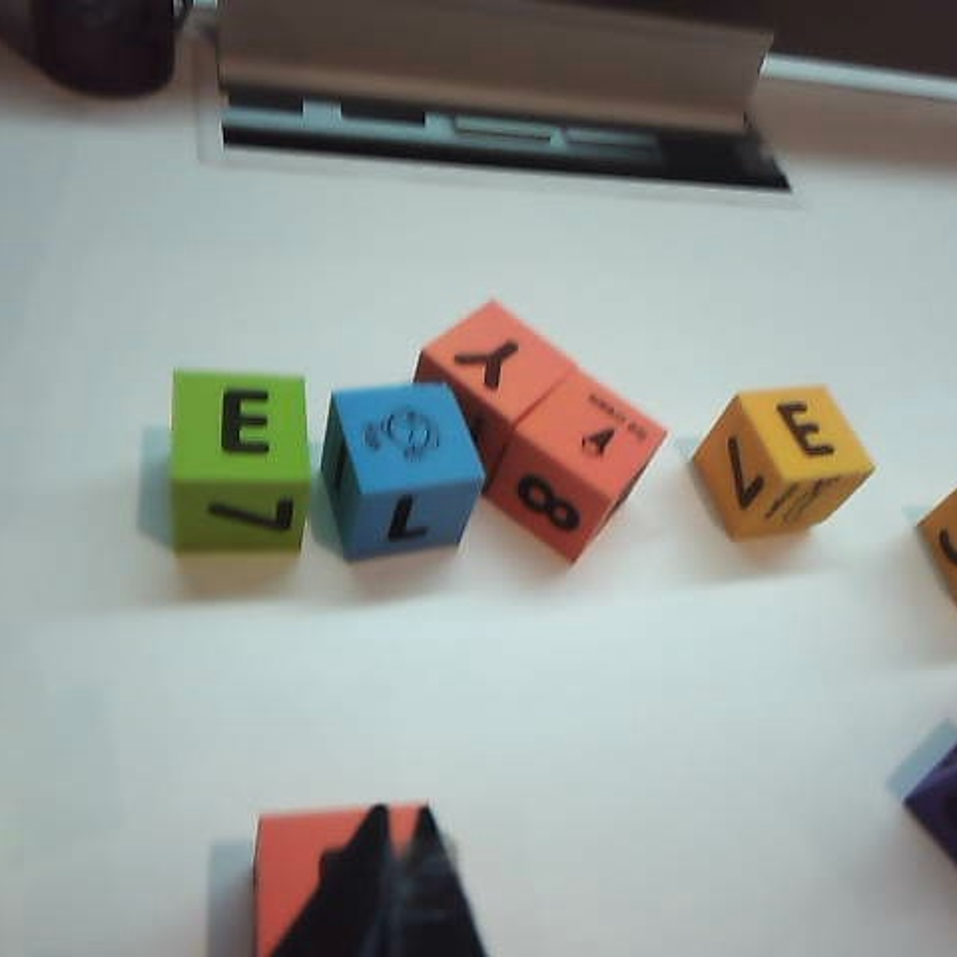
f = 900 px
Sweeping your eyes left to right across the picture, which one do you see second, the blue block at [401, 469] or the yellow-orange block at [782, 459]? the yellow-orange block
Which side of the gripper, from the camera's view, would a correct description put the green block at [242, 457] on, left or right? left
Hit the green block at [242, 457] sideways toward the nearest side edge of the frame. Which way is that, right or left? left
If the blue block at [401, 469] is towed to the left on screen, is it being pulled toward the yellow-orange block at [782, 459]? no
